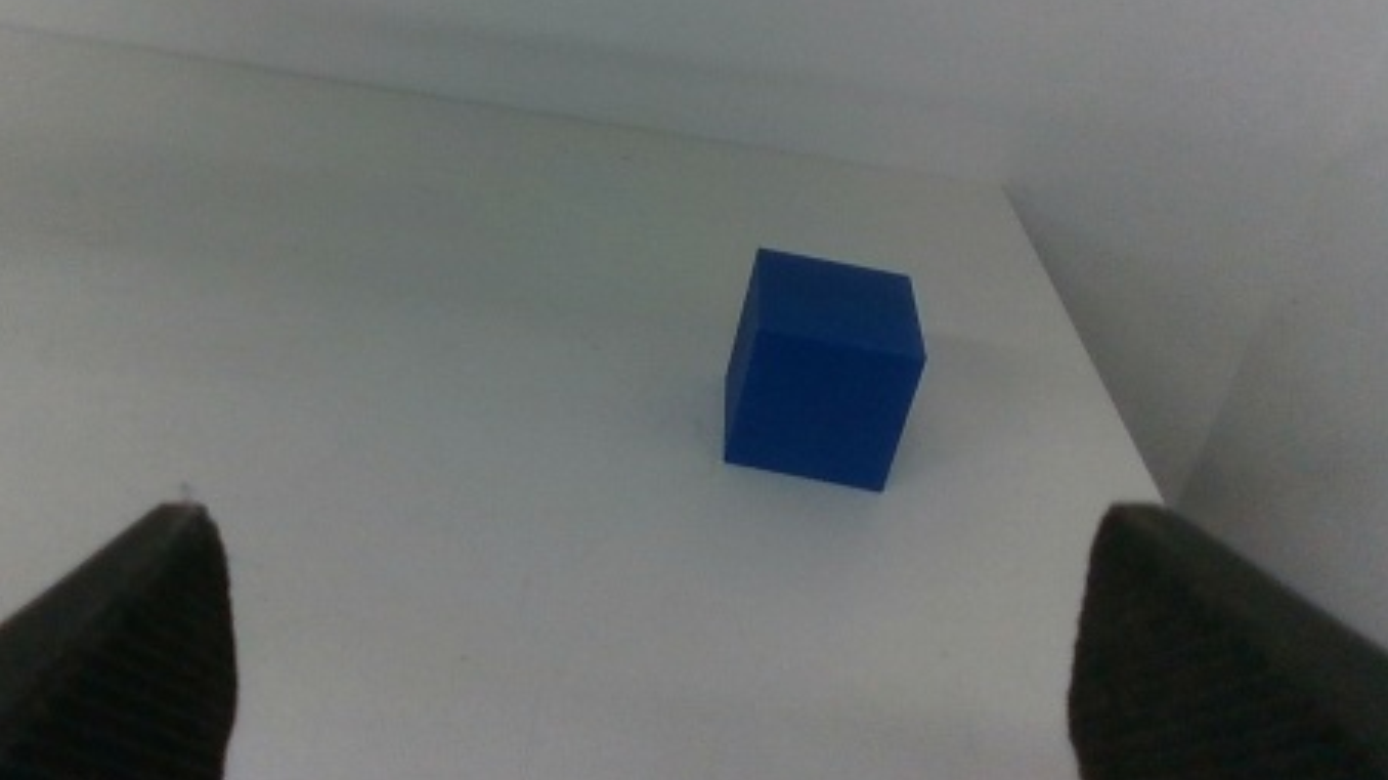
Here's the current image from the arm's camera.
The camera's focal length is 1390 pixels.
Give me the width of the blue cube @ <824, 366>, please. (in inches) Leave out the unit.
2.0

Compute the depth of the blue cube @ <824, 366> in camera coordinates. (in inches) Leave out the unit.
15.7

